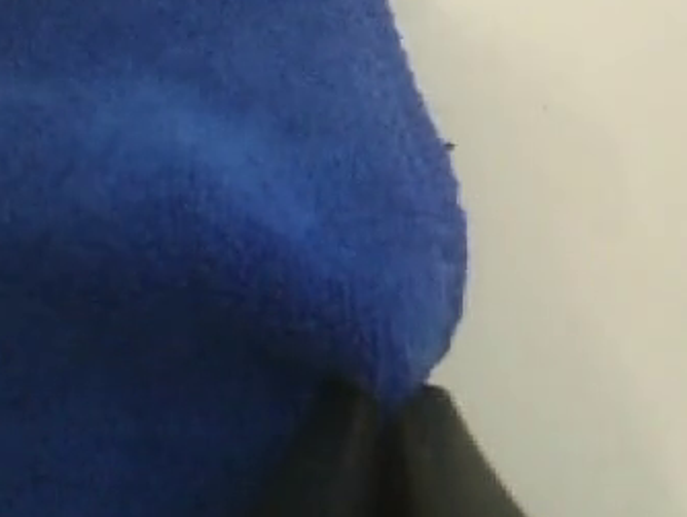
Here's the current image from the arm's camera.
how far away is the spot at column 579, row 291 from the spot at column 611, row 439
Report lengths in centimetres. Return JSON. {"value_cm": 2.6}
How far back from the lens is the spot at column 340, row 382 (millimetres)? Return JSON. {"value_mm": 116}
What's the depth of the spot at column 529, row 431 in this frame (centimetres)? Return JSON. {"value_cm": 17.0}
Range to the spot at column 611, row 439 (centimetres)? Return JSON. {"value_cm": 17.1}
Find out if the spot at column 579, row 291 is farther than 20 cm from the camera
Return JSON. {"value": false}
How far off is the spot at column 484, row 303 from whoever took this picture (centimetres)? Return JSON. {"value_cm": 16.8}
